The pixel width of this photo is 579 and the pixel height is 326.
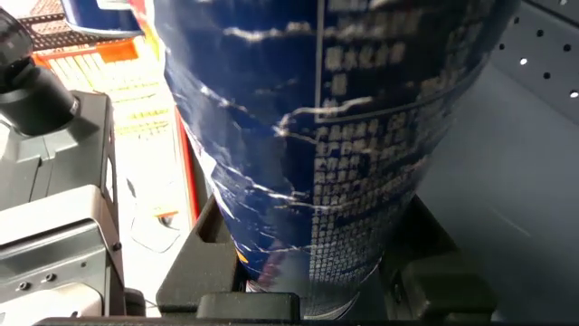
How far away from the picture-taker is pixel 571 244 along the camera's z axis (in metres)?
0.185

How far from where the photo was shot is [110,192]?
1.234 ft

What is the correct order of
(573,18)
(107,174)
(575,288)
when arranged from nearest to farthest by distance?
(575,288), (573,18), (107,174)

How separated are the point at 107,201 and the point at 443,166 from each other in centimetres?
37.5

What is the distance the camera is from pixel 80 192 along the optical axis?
34.9cm

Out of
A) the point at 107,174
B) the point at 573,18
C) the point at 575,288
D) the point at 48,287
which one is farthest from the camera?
the point at 107,174

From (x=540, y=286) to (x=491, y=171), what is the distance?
0.272 feet

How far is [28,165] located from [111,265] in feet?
0.609

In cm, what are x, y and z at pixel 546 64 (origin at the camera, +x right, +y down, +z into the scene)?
(22.3, -8.6, 25.0)

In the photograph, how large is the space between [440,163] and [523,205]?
2.35 inches

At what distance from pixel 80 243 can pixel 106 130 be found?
6.64 inches

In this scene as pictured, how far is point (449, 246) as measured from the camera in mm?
81

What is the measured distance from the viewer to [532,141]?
0.236 metres

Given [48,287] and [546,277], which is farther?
[48,287]

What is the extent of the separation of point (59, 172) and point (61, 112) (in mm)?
87

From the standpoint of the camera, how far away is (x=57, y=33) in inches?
22.29

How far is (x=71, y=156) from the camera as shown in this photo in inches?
15.33

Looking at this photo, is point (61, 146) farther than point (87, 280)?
Yes

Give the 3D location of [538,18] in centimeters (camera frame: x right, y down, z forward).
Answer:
(21.4, -12.5, 24.8)

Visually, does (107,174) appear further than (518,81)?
Yes

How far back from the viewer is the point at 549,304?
0.165 meters

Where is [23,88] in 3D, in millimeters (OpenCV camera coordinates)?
(-327, -94, 359)

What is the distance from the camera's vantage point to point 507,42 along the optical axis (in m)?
0.276
